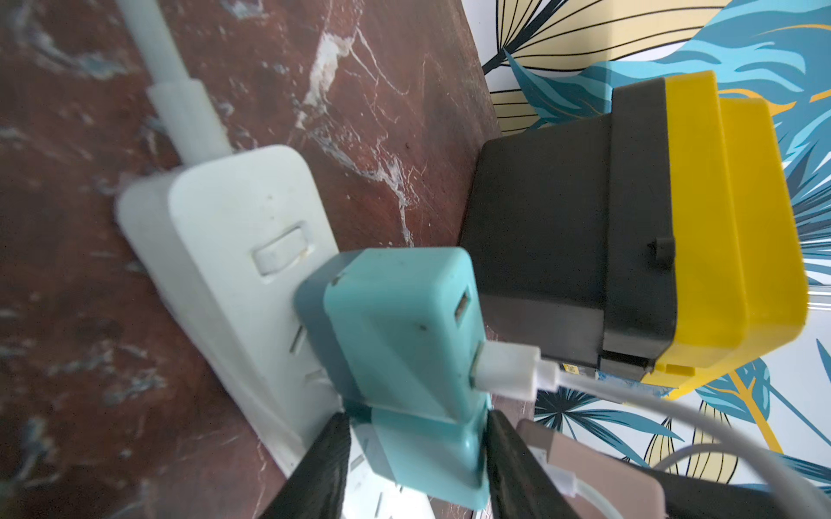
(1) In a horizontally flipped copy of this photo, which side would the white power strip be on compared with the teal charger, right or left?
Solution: right
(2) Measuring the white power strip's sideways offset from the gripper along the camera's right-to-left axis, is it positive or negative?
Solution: positive
